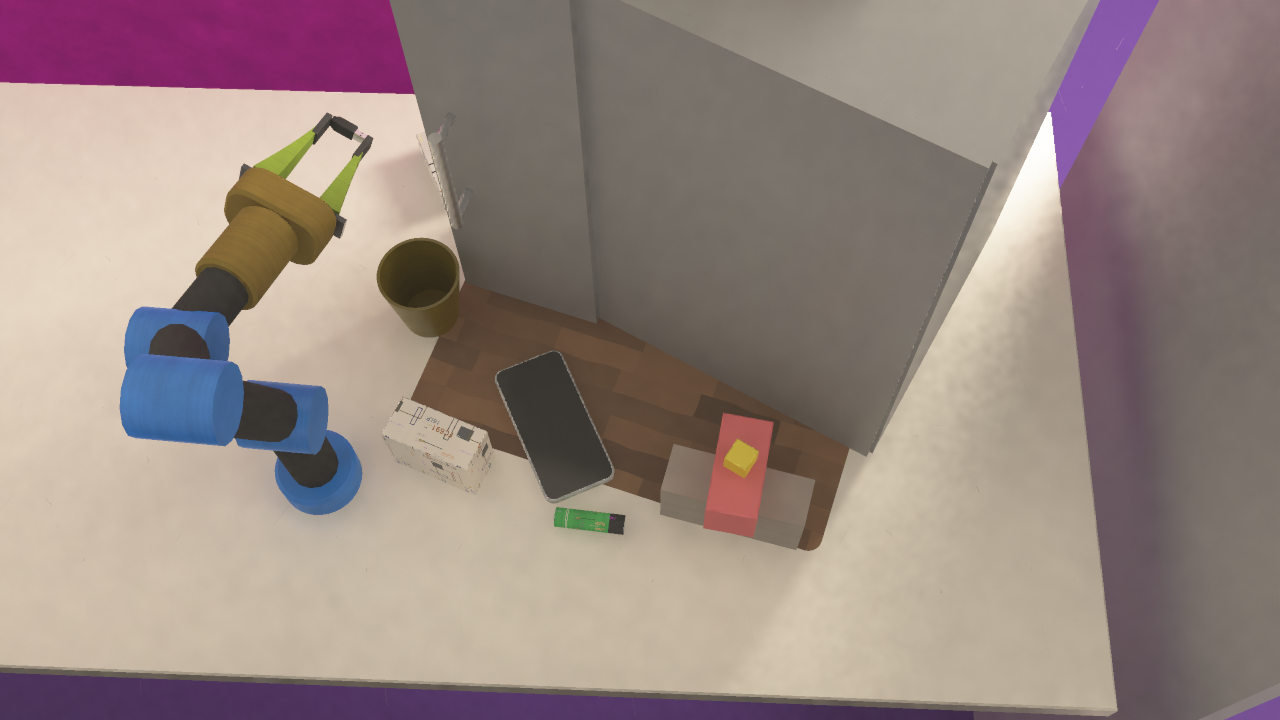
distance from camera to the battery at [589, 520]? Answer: Approximately 120.0 cm
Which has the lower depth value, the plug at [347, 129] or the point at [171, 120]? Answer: The plug at [347, 129]
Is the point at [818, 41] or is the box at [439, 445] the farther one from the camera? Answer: The box at [439, 445]
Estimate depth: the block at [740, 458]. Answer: Approximately 108.9 cm
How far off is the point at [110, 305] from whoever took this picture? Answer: Approximately 131.8 cm
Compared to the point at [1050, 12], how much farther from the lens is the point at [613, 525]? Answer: Approximately 35.5 cm
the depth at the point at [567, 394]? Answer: Approximately 126.4 cm
